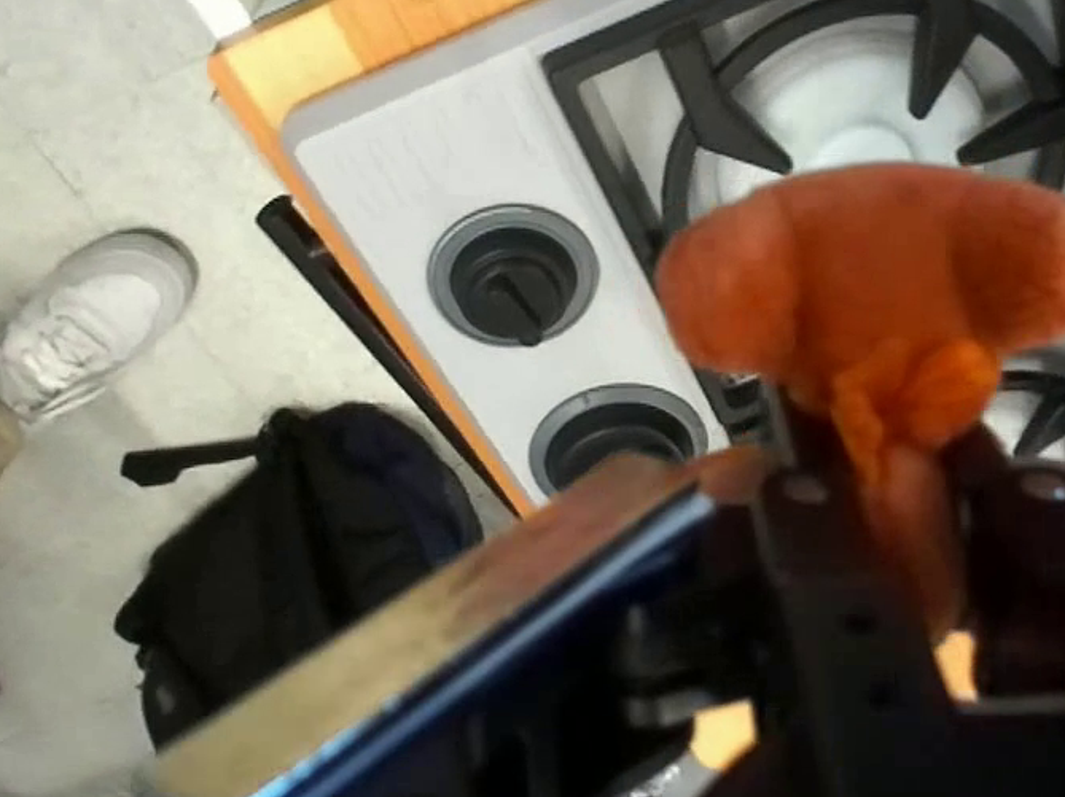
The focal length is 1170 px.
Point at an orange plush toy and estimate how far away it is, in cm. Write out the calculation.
Position in the image: (857, 287)
Edges: (660, 261), (984, 406)
Span in the image = sqrt((984 - 660)**2 + (406 - 261)**2) = 355 px
Real span ~ 4.6 cm
Depth = focal length * real span / span in the image = 1170 * 4.6 / 355 = 15.2 cm
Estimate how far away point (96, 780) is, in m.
1.377
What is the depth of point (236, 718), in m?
0.090
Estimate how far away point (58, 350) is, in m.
0.943
